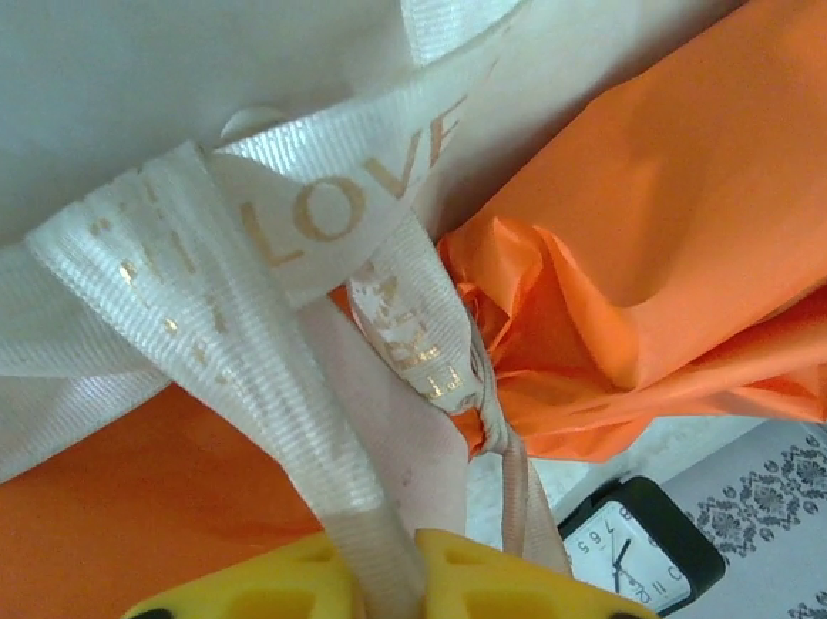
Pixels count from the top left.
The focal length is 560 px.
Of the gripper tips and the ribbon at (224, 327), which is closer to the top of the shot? The ribbon at (224, 327) is nearer the top of the shot than the gripper tips.
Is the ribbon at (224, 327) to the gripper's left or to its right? Hmm, left.
